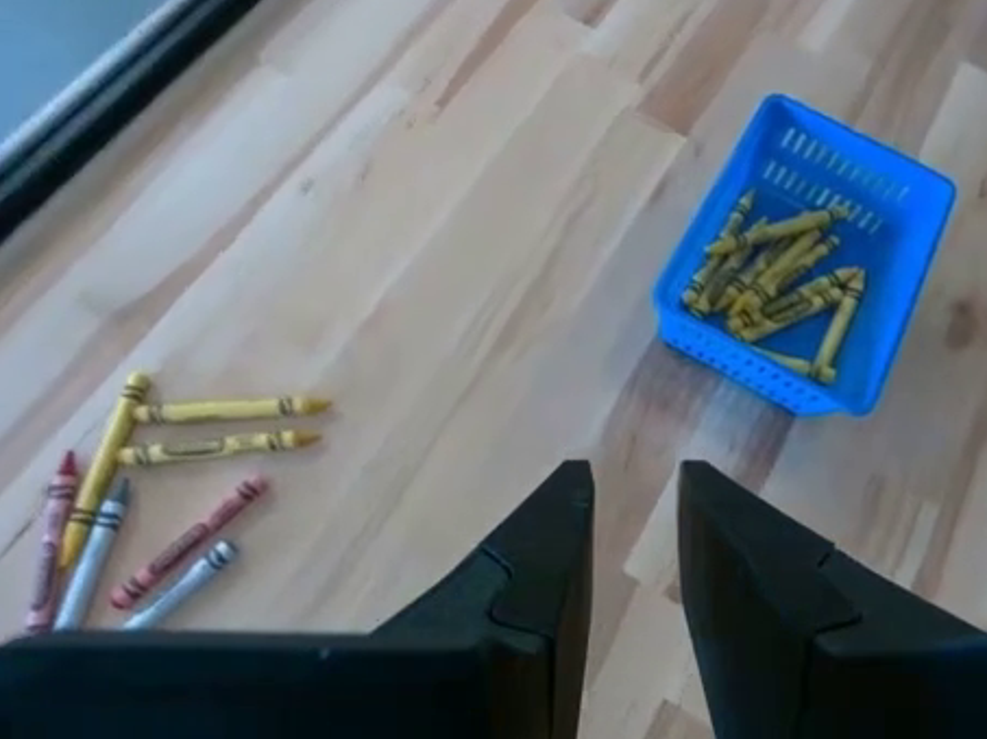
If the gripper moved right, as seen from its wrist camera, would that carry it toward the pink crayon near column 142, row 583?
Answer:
no
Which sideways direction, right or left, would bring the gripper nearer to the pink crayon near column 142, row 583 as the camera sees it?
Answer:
left
